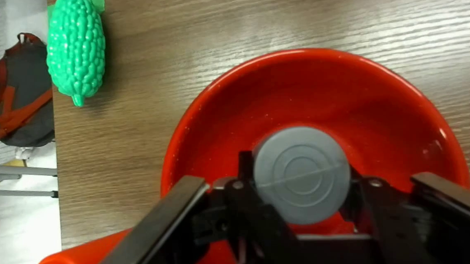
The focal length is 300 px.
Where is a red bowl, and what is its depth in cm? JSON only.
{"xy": [321, 89], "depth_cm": 18.4}
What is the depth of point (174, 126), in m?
0.24
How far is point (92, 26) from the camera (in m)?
0.23
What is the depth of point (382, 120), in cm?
17.9
